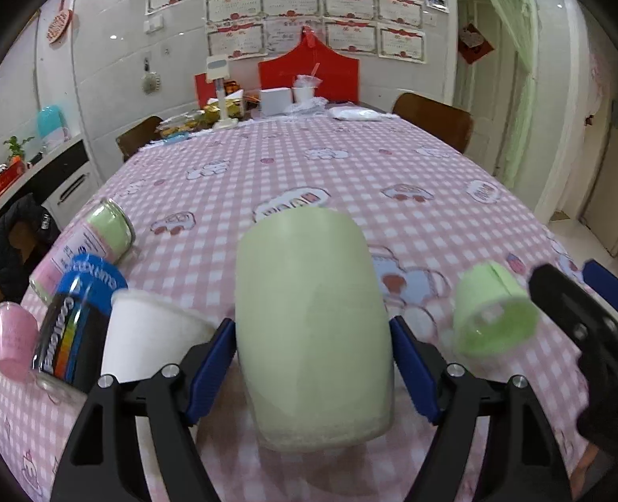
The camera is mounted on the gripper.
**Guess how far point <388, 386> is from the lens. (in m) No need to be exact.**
About 0.09 meters.

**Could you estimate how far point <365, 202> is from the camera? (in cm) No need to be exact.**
Maybe 28 centimeters.

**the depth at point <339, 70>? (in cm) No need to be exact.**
Around 81 centimeters.

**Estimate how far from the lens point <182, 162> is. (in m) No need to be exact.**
Roughly 0.43 meters from the viewpoint.

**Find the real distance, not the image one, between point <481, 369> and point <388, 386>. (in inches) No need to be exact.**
Close to 4 inches.

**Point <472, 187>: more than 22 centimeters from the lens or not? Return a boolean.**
true

